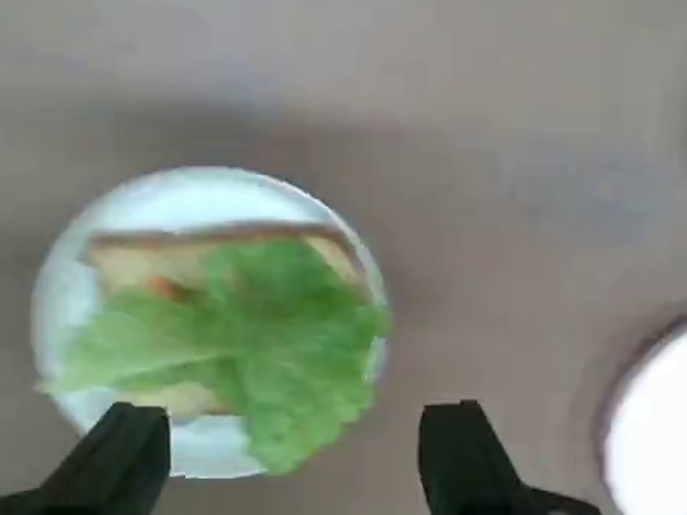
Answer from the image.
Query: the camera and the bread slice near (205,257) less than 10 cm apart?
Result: No.
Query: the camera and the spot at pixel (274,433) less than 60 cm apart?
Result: Yes.
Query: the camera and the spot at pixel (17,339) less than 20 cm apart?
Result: No.
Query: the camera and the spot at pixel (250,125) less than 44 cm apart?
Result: Yes.
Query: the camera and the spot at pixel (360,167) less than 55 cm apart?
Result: Yes.
